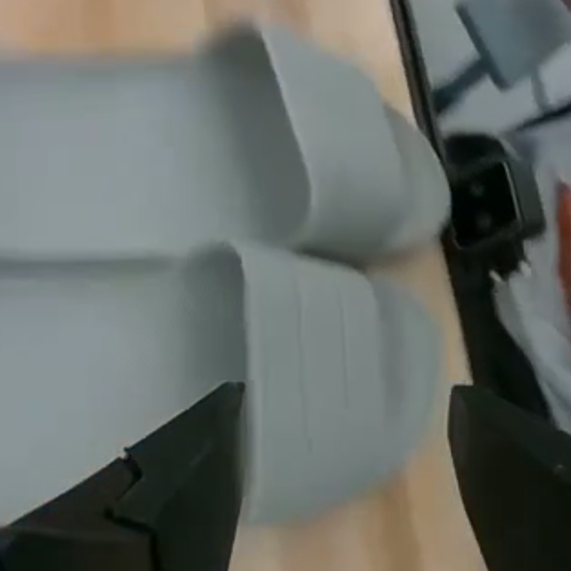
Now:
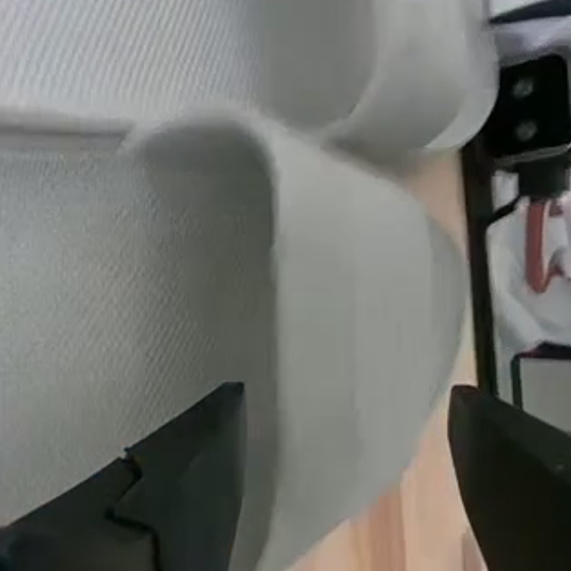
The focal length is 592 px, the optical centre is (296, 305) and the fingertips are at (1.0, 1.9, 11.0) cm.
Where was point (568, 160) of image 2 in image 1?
[519, 242]
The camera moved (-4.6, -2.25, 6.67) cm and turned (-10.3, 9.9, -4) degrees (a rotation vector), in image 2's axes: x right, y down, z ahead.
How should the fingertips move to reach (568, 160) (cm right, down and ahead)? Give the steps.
Same point in image 1: (519, 242)
Lens distortion: small
Without the rotation = (519, 242) rotated by (10.3, -9.9, 4) degrees = (421, 149)
Disparity in x = 421 − 568 = -147 px
Pixels from centre = 421 − 296 = 125 px
Depth = (focal length × move right − pixels from centre × move ahead) ÷ disparity = (592 × (-4.6) − 125 × 6.67) ÷ (-147) = (-2723.2 − 833.75) ÷ (-147) = -3556.95 ÷ (-147) = 24.2 cm
Right of the camera ≈ 11.2 cm
Down from the camera ≈ -6.0 cm
Offset = (right, down, depth) − fingertips = (11.2, -6.0, 24.2) − (1.0, 1.9, 11.0) = (10.2, -7.9, 13.2) cm
Would the fingertips close on that exact spot? no
